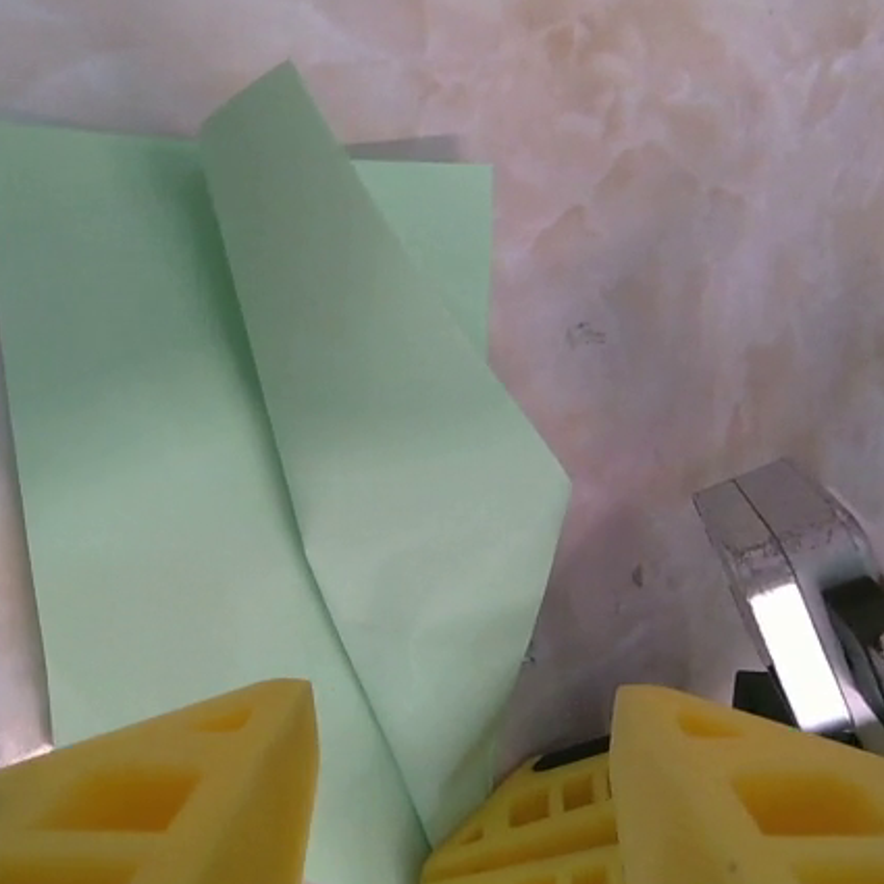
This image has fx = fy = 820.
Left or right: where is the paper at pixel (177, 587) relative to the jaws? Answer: The paper at pixel (177, 587)? left.
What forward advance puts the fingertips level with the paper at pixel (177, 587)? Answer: 1.9 in in the pointing direction.
